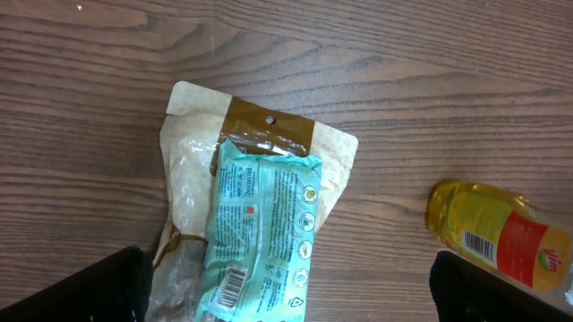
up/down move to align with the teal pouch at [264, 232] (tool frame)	Down 60 millimetres
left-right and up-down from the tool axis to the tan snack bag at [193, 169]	Left 66 millimetres / down 24 millimetres
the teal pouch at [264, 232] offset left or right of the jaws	Left 15 millimetres
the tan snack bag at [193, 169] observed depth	208 millimetres
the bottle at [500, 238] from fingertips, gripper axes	Right 151 millimetres / down 65 millimetres / forward 88 millimetres
